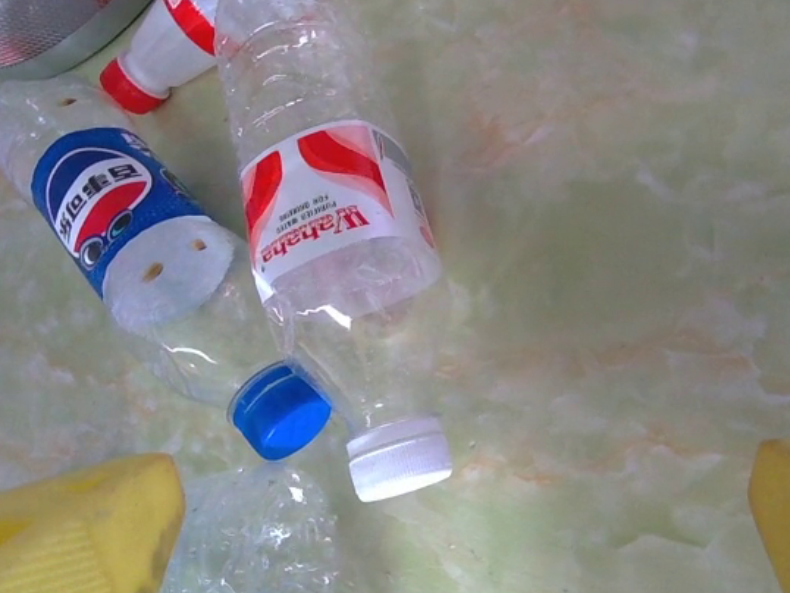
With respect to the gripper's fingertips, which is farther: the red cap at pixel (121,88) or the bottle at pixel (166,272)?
The red cap.

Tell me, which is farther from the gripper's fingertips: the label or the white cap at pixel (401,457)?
The label.

